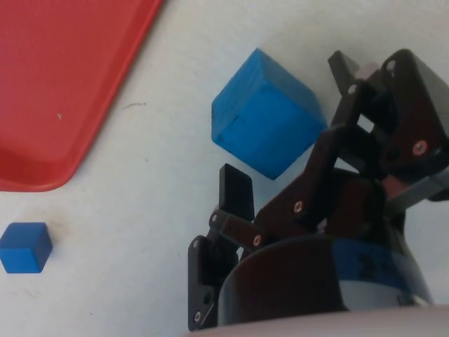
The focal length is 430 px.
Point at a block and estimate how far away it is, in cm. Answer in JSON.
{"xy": [266, 124], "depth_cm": 23.9}
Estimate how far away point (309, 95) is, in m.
0.265
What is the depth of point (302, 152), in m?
0.252
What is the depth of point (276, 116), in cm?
23.6
